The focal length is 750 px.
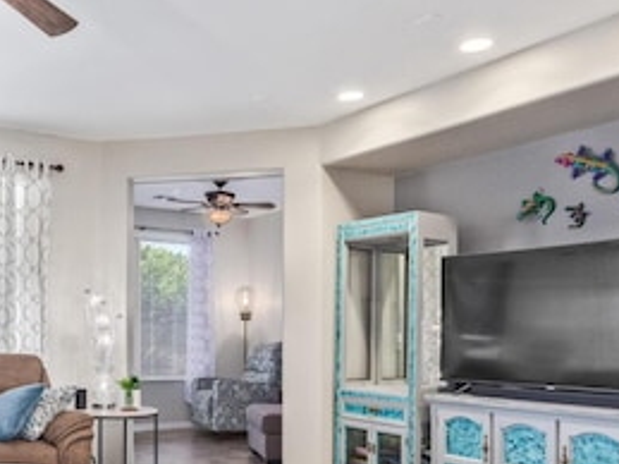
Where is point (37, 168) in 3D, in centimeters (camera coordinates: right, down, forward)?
(-209, -49, 562)

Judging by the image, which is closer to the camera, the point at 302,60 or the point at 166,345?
the point at 302,60

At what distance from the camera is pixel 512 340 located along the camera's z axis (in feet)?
16.3

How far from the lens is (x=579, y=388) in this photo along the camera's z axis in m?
4.56

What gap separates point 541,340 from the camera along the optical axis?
483 cm

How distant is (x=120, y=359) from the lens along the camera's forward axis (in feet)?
19.1

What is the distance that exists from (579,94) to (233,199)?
3884mm

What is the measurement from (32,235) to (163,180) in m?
1.17

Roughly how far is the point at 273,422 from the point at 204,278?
289 cm

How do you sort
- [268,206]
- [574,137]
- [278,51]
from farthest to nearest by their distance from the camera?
[268,206] → [574,137] → [278,51]

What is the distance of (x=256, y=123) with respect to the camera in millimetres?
5761

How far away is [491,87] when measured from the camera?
15.3ft

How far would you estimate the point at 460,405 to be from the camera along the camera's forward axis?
4.91m

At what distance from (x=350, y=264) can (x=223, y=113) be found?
144 centimetres

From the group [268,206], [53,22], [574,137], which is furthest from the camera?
[268,206]

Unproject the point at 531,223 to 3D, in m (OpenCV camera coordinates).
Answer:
(1.43, -0.02, 5.41)

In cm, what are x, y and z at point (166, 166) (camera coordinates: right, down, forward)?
(-116, -52, 603)

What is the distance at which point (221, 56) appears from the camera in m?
4.34

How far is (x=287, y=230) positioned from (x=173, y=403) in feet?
12.7

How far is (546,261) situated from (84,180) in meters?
3.43

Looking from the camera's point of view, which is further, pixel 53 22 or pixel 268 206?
pixel 268 206

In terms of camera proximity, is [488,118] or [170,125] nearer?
[488,118]

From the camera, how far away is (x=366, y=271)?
5899 mm
